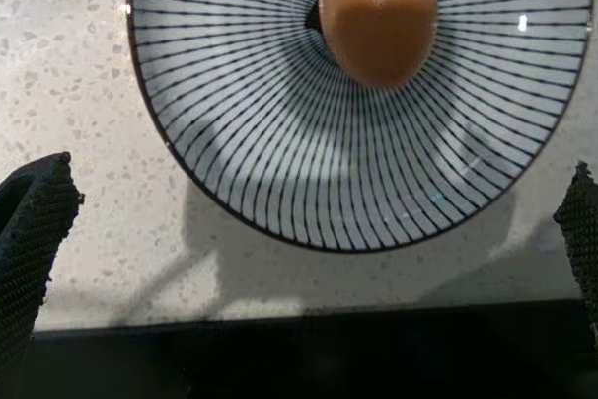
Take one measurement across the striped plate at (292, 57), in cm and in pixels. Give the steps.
Actual size ~ 17.2 cm
Edges: (132, 57), (583, 57)
Size in the image = 583 - 132 = 451 px
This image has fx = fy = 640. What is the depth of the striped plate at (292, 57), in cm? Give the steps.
Distance from the camera = focal length * actual size / size in the image = 640 * 17.2 / 451 = 24.4 cm
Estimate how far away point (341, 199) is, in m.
0.25
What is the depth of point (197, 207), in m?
0.25
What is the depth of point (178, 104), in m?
0.23
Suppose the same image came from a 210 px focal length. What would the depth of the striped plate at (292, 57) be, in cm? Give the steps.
Distance from the camera = focal length * actual size / size in the image = 210 * 17.2 / 451 = 8.0 cm
